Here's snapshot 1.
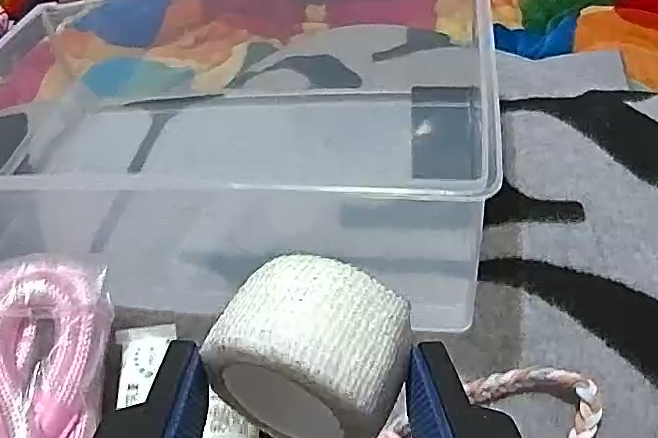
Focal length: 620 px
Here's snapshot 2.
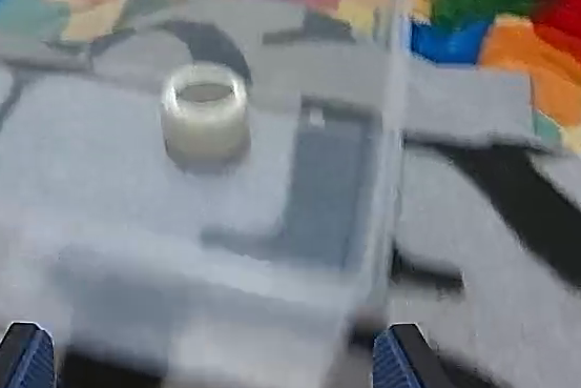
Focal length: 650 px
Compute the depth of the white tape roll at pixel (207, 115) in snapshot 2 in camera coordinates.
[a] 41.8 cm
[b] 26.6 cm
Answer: [b]
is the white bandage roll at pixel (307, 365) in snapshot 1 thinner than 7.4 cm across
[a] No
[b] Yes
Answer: [b]
